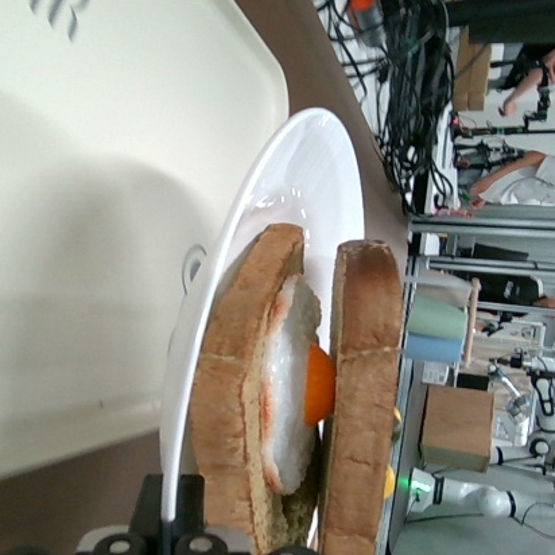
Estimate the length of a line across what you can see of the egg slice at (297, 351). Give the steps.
True size ≈ 8.7 cm
Opposite edges: (297, 275), (297, 488)
Size in the image = 488 − 275 = 213 px
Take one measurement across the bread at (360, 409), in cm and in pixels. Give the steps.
True size ≈ 1.9 cm
Opposite edges: (336, 407), (394, 412)
Size in the image = √((394 − 336)² + (412 − 407)²) = 58 px
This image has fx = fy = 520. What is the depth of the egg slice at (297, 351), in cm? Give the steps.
Distance = focal length × true size ÷ size in the image = 520 × 8.7 ÷ 213 = 21.2 cm
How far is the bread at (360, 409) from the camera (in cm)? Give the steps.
Distance = focal length × true size ÷ size in the image = 520 × 1.9 ÷ 58 = 17.0 cm
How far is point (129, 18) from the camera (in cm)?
25.3
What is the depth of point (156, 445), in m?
0.325
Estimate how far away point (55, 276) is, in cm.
22.9
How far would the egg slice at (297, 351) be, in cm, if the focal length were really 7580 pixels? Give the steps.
Distance = focal length × true size ÷ size in the image = 7580 × 8.7 ÷ 213 = 309.6 cm
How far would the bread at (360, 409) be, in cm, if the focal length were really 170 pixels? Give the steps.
Distance = focal length × true size ÷ size in the image = 170 × 1.9 ÷ 58 = 5.6 cm
